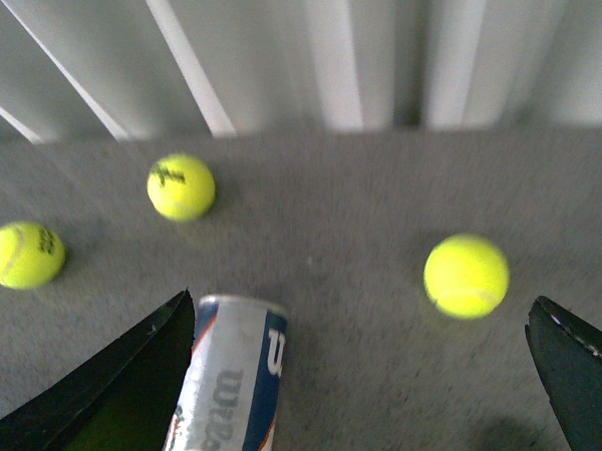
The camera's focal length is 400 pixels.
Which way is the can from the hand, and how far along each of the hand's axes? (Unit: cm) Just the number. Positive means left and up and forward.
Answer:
[+7.3, -18.1, +9.2]
